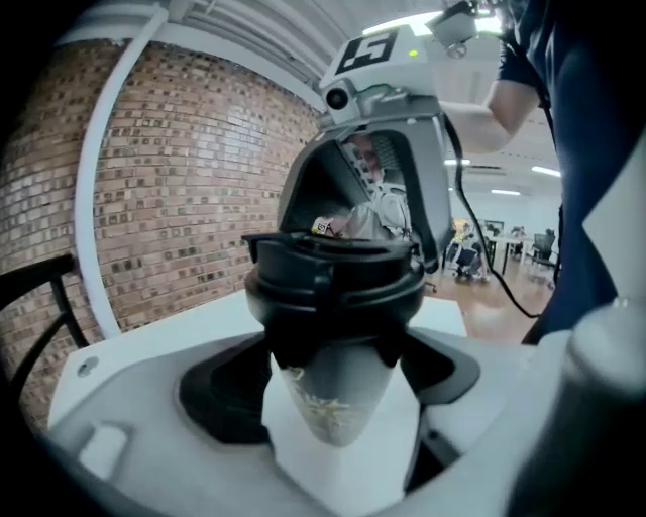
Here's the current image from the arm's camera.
**Question:** I'd like the distance from the camera to the spot at pixel (263,156). (in mm) No need to be exact. Format: JSON
**Answer:** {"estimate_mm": 1015}

**Question:** What depth would a depth sensor at the camera report for the spot at pixel (375,135) (mm)? No need to be exact. Format: JSON
**Answer:** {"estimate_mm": 85}

**Question:** Check whether the spot at pixel (284,175) lies at a greater depth than the spot at pixel (191,278). Format: JSON
**Answer:** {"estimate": true}

**Question:** Work out how far the spot at pixel (418,316) is from the camera's viewpoint. (in mm) No need to be exact. Format: JSON
**Answer:** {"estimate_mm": 317}

**Question:** Which one is closer to the lens, the spot at pixel (262,176) or the spot at pixel (438,231), in this image? Format: JSON
**Answer:** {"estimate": "spot at pixel (438,231)"}

**Question:** Work out how far the spot at pixel (263,156) is from the spot at pixel (375,135). (in mm) No need to be exact. Format: JSON
**Answer:** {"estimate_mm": 1294}

**Question:** How much is the distance from the spot at pixel (262,176) to the spot at pixel (191,278) (mm)? No need to be exact. Format: JSON
**Answer:** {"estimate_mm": 883}

**Question:** If you stretched a string from the spot at pixel (418,316) straight to the spot at pixel (438,231), how long would it be (mm)? No need to be exact. Format: JSON
**Answer:** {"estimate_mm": 340}

